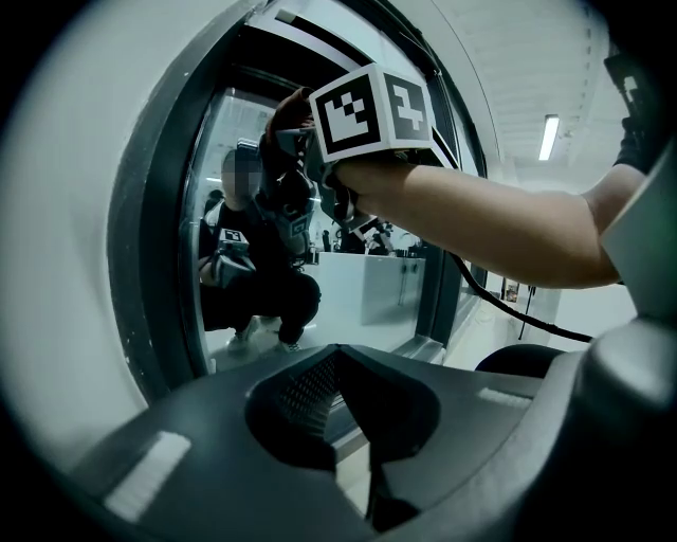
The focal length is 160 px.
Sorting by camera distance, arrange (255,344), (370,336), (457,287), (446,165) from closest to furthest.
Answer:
(446,165)
(457,287)
(255,344)
(370,336)

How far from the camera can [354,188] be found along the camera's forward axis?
152mm

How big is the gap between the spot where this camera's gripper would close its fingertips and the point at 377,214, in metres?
0.127

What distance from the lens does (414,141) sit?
99mm

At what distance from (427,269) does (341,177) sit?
77.0 centimetres

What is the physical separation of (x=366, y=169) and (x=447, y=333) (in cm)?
88.8

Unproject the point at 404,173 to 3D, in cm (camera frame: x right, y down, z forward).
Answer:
(5.5, -8.2, 11.9)

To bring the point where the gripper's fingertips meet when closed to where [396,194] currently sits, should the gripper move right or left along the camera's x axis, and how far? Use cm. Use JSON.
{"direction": "right", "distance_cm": 4.1}

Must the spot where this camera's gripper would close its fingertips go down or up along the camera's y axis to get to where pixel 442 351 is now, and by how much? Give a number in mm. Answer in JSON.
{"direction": "down", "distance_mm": 383}

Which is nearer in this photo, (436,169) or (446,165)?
(436,169)

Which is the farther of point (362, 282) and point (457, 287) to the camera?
point (362, 282)

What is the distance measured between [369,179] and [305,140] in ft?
0.290

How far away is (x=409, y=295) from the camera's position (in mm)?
1722

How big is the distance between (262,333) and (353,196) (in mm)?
1119

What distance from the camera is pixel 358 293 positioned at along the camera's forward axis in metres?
1.273

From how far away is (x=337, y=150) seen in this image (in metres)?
0.114

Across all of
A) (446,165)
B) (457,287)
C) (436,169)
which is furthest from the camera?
(457,287)

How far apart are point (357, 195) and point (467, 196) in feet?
0.363

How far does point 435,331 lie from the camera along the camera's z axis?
75.0 centimetres

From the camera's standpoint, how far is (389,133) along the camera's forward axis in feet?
0.284

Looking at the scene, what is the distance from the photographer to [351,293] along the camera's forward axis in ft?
4.361

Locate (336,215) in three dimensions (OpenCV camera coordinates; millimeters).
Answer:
(-4, -69, 199)

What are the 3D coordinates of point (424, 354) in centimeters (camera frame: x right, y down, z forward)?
(40.4, 40.5, 65.6)

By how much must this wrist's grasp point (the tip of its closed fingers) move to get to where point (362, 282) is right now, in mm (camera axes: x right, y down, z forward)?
(167, 47, 1124)

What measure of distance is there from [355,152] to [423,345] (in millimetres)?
872

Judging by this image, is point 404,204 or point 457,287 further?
point 457,287

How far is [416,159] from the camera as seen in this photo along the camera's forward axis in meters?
0.128
